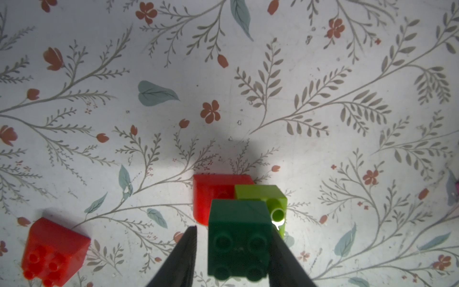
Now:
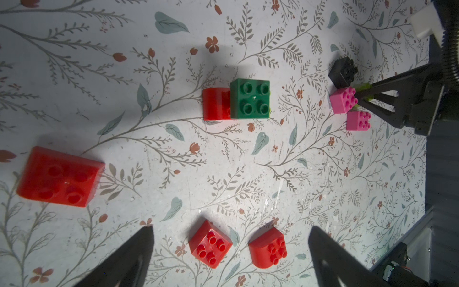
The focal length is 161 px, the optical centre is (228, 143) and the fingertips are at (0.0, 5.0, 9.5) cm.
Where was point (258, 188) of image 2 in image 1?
out of view
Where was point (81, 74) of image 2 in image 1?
[70, 156]
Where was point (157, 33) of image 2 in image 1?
[140, 107]
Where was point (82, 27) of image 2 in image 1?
[70, 111]
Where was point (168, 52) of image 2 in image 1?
[153, 127]
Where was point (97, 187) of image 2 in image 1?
[85, 258]
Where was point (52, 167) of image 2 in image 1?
[32, 254]
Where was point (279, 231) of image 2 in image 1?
out of view
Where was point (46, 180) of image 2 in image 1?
[29, 264]
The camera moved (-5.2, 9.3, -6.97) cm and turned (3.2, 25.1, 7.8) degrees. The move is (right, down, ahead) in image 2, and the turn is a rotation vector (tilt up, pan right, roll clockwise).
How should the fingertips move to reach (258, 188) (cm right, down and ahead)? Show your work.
Match in image 1: out of view, so can't triangulate
Depth ≈ 22.4 cm
Right of the camera ≈ 4.2 cm
Down from the camera ≈ 5.9 cm
Offset = (right, down, depth) - fingertips = (4.2, 5.9, 22.4) - (0.0, 5.0, 9.5) = (4.2, 0.9, 12.9) cm
Between the fingers? no
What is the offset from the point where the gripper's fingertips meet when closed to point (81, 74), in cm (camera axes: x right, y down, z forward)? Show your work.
Match in image 1: (70, 156)
Lens distortion: small
Without the rotation = (70, 156) rotated by (-3.2, -25.1, -7.8) degrees = (-200, 236)
Shift in x = -200 - 81 = -281 px
Pixels from centre = -200 - 228 = -428 px
Depth = (focal length * move right - pixels from centre * move ahead) / shift = (161 * (-5.2) - (-428) * (-6.97)) / (-281) = (-837.2 - 2983.16) / (-281) = -3820.36 / (-281) = 13.6 cm
Right of the camera ≈ -12.5 cm
Down from the camera ≈ -5.5 cm
Offset = (right, down, depth) - fingertips = (-12.5, -5.5, 13.6) - (0.0, 5.0, 9.5) = (-12.5, -10.5, 4.1) cm
Between the fingers? no
